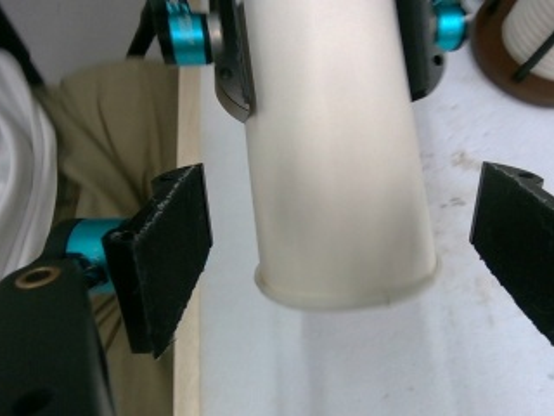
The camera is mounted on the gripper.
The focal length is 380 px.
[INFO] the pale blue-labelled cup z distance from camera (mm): no pale blue-labelled cup in this image
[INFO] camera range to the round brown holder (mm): 250
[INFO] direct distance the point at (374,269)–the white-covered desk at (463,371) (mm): 136
